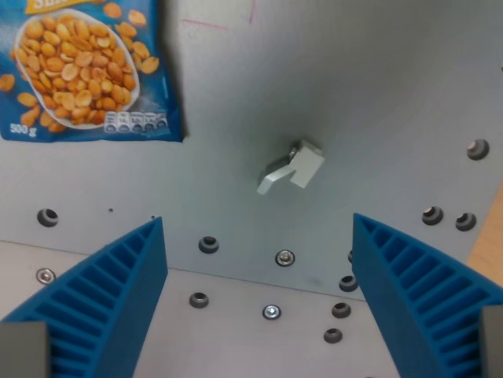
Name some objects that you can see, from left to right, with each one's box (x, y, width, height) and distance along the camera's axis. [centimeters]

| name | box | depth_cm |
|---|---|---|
| blue peanut bag | [0, 0, 182, 143] | 34.5 |
| small white plastic part | [257, 140, 68, 55] | 37.3 |

